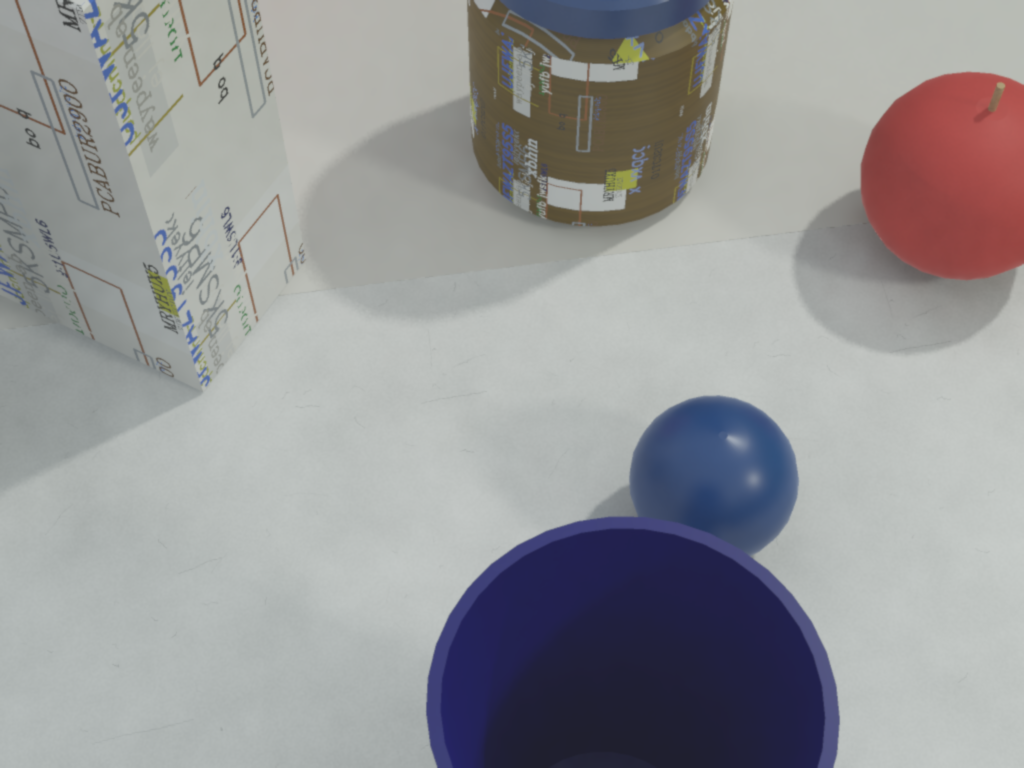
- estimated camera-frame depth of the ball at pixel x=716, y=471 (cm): 41.3
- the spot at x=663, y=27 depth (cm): 44.7
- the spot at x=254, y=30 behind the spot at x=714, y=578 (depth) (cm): 8.4
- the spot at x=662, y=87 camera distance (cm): 46.3
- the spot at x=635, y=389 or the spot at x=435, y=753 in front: spot at x=435, y=753
